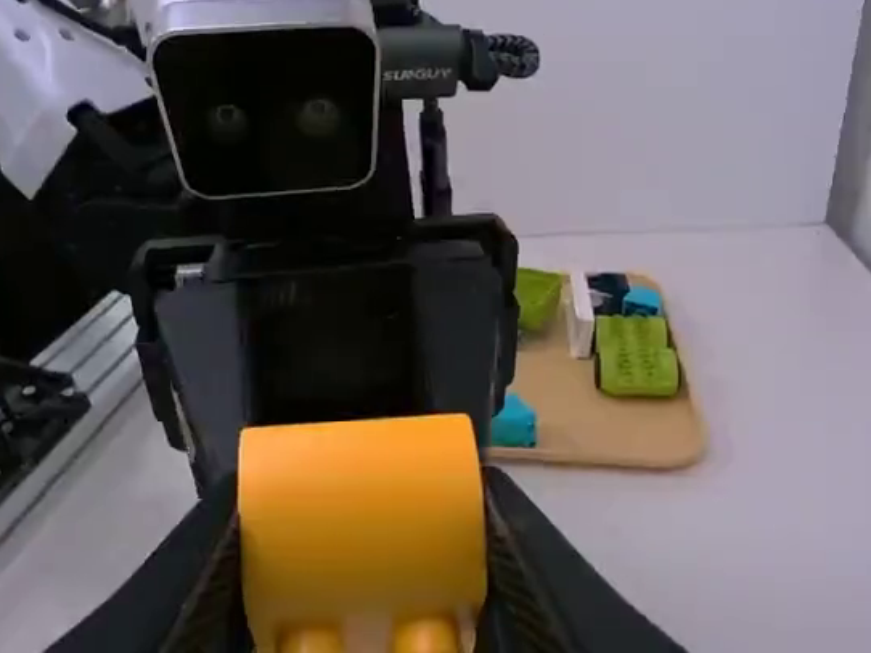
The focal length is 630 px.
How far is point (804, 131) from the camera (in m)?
0.653
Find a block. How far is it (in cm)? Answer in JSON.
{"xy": [515, 427], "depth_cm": 44.9}
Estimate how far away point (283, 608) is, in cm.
8.1
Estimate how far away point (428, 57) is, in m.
0.125
